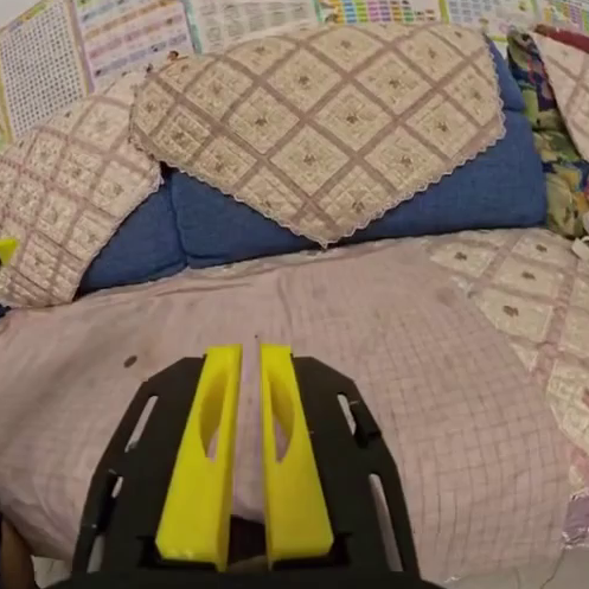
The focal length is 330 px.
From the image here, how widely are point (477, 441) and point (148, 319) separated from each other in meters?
0.75

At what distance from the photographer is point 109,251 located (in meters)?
1.00

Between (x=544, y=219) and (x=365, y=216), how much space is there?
0.67 meters

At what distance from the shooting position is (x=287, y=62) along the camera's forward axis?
90.2 centimetres

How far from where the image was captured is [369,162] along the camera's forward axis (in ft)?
2.95

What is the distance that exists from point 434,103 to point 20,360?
141.0 centimetres

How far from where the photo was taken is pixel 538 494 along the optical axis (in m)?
0.31

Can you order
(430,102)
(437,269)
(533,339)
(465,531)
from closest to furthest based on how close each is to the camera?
1. (465,531)
2. (533,339)
3. (437,269)
4. (430,102)

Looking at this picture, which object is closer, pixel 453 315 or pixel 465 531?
pixel 465 531

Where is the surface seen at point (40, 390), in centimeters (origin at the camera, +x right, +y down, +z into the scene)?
(-57.1, 19.7, 59.0)

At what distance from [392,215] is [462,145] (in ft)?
1.04

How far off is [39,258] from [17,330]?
0.877 ft

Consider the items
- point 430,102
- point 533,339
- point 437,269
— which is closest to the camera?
point 533,339

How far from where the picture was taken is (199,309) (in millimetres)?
788

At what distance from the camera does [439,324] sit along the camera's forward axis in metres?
0.58

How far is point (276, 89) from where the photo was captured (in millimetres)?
912

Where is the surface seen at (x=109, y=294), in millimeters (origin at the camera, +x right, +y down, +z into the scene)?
(-616, -16, 1011)

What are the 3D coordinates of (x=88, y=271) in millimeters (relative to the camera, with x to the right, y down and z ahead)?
(-699, -98, 1007)

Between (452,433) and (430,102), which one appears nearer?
(452,433)

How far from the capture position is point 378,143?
896mm

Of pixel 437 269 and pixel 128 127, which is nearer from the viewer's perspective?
pixel 437 269

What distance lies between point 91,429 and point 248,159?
80.2cm

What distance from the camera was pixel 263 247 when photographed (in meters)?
1.00
